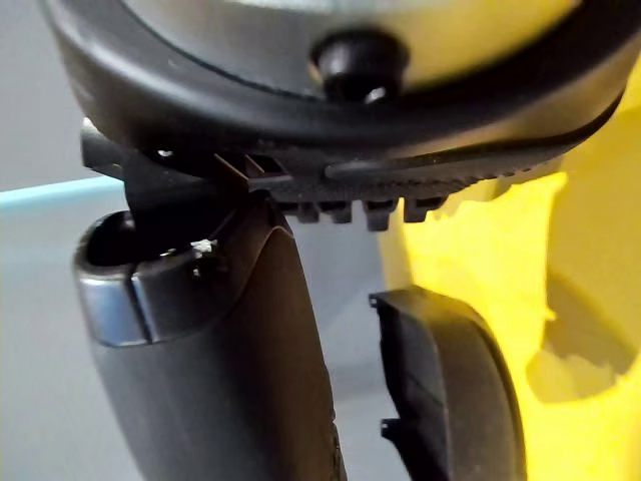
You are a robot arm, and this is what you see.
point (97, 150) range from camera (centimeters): 6.9
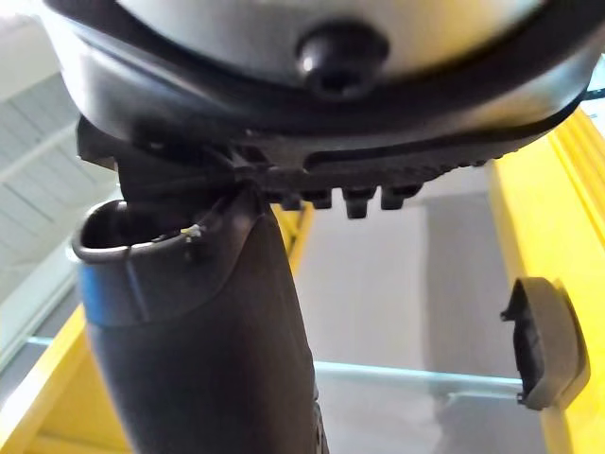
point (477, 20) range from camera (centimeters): 4.6
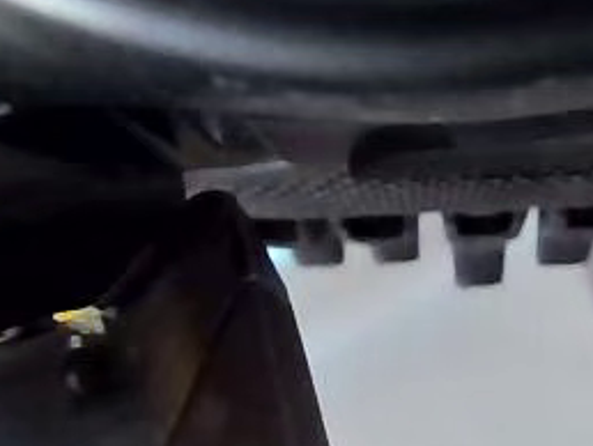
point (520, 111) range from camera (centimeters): 6.3
